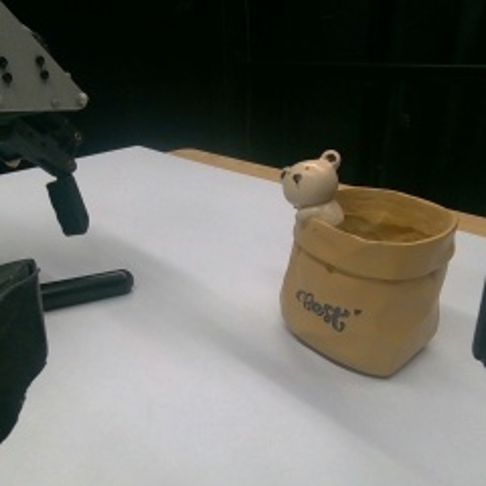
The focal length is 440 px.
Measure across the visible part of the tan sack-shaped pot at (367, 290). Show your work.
Real span ≈ 9.7 cm
Edges: (310, 345), (391, 191)
Span in the image = √((391 − 310)² + (345 − 191)²) = 174 px
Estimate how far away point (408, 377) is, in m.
0.23
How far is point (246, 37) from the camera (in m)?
1.48
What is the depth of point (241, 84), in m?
1.55
